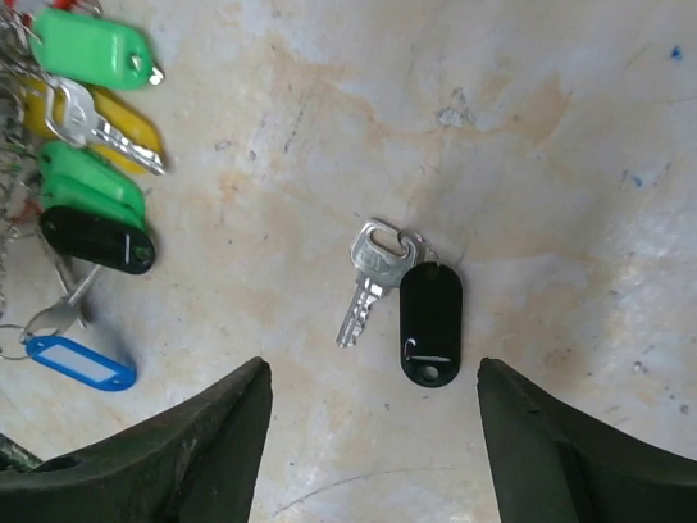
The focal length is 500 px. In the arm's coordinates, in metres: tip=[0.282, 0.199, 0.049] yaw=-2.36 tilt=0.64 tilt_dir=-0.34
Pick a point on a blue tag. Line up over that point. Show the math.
Blue tag: pixel (59, 353)
Where the gripper would land: (409, 327)
Gap right in the picture ≈ -0.151 m
Gap up in the picture ≈ -0.025 m
Picture right, in the arm's axes = (cos(yaw), sin(yaw)) = (cos(-2.36), sin(-2.36)) = (-0.710, -0.704)
Picture up, in the arm's axes = (-sin(yaw), cos(yaw)) = (0.704, -0.710)
Move = gap right * picture right + gap up * picture up = -0.151 * (-0.710, -0.704) + (-0.025) * (0.704, -0.710) = (0.090, 0.124) m
New position = tip + move = (0.282, 0.199) + (0.090, 0.124) = (0.372, 0.323) m
Distance to move = sqrt(0.090^2 + 0.124^2) = 0.153 m
Lined up to begin with (within 0.02 m)? 0.153 >= 0.02, so no
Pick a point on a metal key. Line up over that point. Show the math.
Metal key: pixel (381, 268)
Where the gripper would land: (409, 327)
Gap right in the picture ≈ -0.011 m
Gap up in the picture ≈ 0.020 m
Picture right, in the arm's axes = (cos(yaw), sin(yaw)) = (cos(-2.36), sin(-2.36)) = (-0.710, -0.704)
Picture up, in the arm's axes = (-sin(yaw), cos(yaw)) = (0.704, -0.710)
Move = gap right * picture right + gap up * picture up = -0.011 * (-0.710, -0.704) + 0.020 * (0.704, -0.710) = (0.022, -0.006) m
New position = tip + move = (0.282, 0.199) + (0.022, -0.006) = (0.304, 0.193) m
Distance to move = sqrt(0.022^2 + (-0.006)^2) = 0.023 m
Lined up to begin with (within 0.02 m)? 0.023 >= 0.02, so no
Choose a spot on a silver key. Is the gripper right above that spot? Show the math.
Silver key: pixel (55, 319)
Where the gripper would land: (409, 327)
Gap right in the picture ≈ -0.155 m
Gap up in the picture ≈ -0.011 m
Picture right, in the arm's axes = (cos(yaw), sin(yaw)) = (cos(-2.36), sin(-2.36)) = (-0.710, -0.704)
Picture up, in the arm's axes = (-sin(yaw), cos(yaw)) = (0.704, -0.710)
Move = gap right * picture right + gap up * picture up = -0.155 * (-0.710, -0.704) + (-0.011) * (0.704, -0.710) = (0.102, 0.117) m
New position = tip + move = (0.282, 0.199) + (0.102, 0.117) = (0.384, 0.316) m
Distance to move = sqrt(0.102^2 + 0.117^2) = 0.155 m
Lined up (within 0.02 m)? 0.155 >= 0.02, so no
